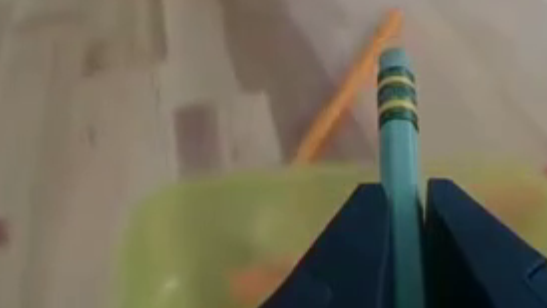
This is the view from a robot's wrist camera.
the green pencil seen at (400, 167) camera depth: 4 inches
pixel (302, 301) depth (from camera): 3 inches
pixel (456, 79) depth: 12 inches
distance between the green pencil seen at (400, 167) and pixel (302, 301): 2 inches
